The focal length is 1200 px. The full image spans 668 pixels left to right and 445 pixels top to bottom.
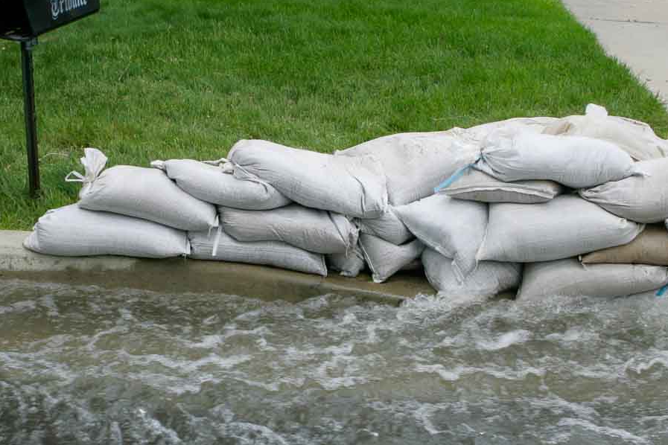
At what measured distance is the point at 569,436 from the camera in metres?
3.69

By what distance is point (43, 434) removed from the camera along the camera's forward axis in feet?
11.5

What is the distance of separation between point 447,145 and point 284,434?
1.69 m

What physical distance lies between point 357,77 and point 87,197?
10.6 ft

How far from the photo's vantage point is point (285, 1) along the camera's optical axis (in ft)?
32.7

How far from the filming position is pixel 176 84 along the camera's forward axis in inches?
284

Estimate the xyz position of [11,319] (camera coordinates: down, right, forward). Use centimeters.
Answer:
(36, -118, 432)

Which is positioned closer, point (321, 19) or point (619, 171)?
point (619, 171)

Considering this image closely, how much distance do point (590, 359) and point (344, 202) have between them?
1036mm

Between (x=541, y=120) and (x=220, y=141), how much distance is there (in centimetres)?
161

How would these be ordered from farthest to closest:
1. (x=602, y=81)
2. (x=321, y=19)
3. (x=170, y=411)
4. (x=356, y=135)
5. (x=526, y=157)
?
1. (x=321, y=19)
2. (x=602, y=81)
3. (x=356, y=135)
4. (x=526, y=157)
5. (x=170, y=411)

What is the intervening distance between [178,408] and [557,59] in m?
5.11

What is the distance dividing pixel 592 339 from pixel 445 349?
0.55 metres

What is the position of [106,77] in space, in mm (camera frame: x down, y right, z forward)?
(-902, -1414, 7350)

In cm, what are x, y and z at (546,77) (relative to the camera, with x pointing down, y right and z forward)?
(-90, 131, 753)

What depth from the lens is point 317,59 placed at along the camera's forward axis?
794 centimetres

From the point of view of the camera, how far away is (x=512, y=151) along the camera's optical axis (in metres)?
4.47

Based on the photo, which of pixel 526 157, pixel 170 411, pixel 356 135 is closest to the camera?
pixel 170 411

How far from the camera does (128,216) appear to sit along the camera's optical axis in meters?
4.61

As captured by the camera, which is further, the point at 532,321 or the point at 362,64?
the point at 362,64

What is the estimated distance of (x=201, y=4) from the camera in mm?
9648

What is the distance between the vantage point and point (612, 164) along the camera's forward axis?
178 inches

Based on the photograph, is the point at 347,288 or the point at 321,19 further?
the point at 321,19
